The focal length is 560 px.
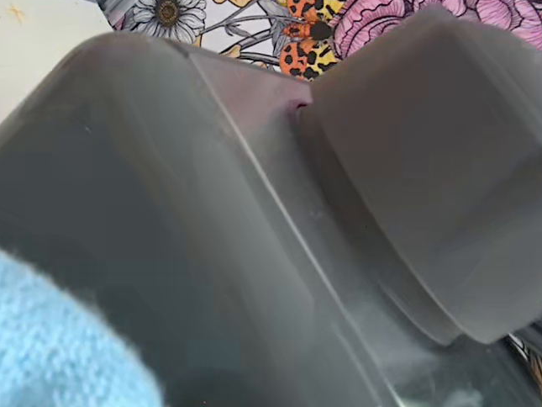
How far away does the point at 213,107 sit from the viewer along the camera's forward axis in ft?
0.39

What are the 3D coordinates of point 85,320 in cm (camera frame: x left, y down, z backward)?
(2.9, 1.7, -8.6)

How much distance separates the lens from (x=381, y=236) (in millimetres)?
140

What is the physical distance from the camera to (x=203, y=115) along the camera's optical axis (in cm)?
11.4

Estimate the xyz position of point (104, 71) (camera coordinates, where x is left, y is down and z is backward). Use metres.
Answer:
(0.034, -0.025, -0.109)

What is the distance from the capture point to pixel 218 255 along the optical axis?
0.10 m

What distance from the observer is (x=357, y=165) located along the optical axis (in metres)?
0.14

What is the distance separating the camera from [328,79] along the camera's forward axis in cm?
15.1

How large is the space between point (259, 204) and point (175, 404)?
37mm

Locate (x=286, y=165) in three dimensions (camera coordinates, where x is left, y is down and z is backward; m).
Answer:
(-0.002, -0.009, -0.130)

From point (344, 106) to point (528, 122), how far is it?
0.04 meters

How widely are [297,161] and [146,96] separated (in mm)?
42

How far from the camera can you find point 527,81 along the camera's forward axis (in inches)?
5.36

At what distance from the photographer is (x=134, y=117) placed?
0.351 feet

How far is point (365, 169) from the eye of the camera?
0.463 ft

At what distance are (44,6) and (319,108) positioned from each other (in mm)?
613

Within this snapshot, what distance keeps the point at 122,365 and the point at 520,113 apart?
0.10m
